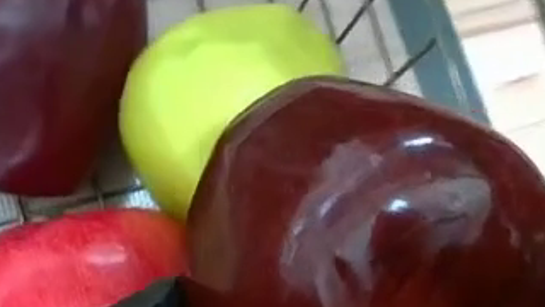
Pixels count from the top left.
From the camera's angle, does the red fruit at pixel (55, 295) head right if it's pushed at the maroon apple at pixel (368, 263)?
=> Yes
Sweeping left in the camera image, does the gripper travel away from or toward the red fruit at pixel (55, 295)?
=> Toward
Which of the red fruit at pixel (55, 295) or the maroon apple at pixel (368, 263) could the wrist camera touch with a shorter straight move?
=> The maroon apple
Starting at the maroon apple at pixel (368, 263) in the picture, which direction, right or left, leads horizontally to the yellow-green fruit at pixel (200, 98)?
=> Left
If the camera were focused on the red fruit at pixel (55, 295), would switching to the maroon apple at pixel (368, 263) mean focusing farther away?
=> No
